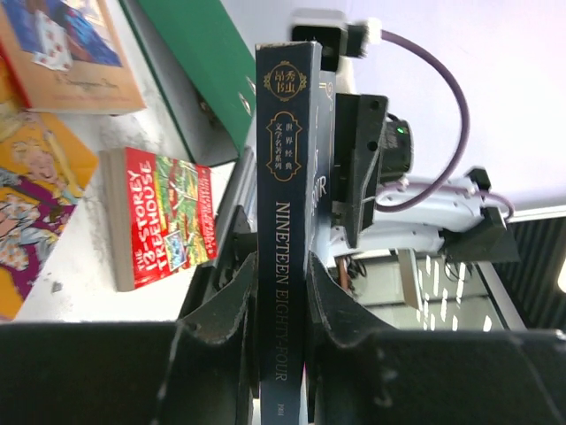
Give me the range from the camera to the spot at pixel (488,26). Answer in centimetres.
64.0
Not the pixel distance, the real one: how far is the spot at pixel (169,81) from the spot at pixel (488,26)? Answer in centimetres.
59.0
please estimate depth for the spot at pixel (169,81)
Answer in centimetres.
45.0
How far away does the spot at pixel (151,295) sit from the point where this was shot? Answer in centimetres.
36.0
